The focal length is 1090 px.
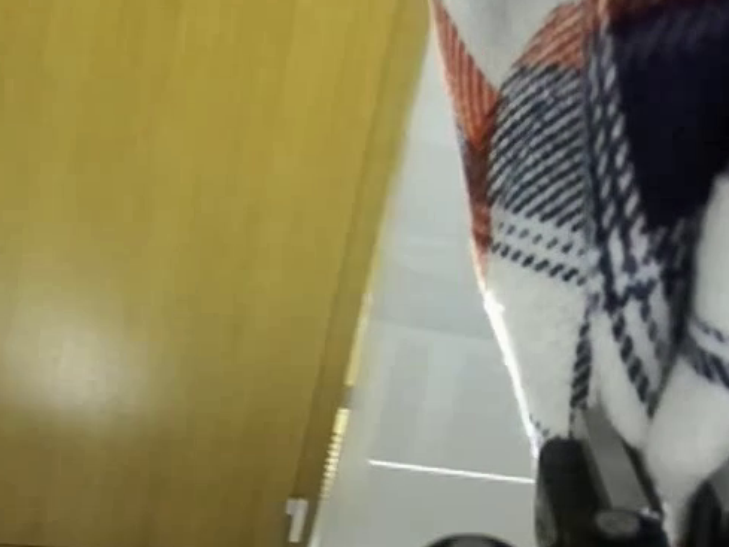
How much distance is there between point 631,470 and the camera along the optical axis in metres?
0.146

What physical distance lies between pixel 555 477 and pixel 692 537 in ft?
0.066

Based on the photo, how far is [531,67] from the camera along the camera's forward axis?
0.164 m

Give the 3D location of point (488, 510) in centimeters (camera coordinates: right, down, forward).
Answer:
(36.3, 69.7, 315.1)

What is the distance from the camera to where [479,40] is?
170 millimetres

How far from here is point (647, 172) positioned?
0.144m

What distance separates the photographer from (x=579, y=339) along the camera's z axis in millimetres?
160

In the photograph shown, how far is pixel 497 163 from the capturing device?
168mm

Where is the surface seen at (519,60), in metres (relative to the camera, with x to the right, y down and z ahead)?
(0.023, -0.032, 0.165)

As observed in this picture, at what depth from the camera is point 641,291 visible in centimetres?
14.8

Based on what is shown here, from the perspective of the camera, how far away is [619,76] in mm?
143

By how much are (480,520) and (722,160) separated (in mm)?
3113

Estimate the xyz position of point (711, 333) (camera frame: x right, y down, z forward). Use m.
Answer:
(0.045, 0.008, 0.139)

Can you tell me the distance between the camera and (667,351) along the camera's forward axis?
14.8cm
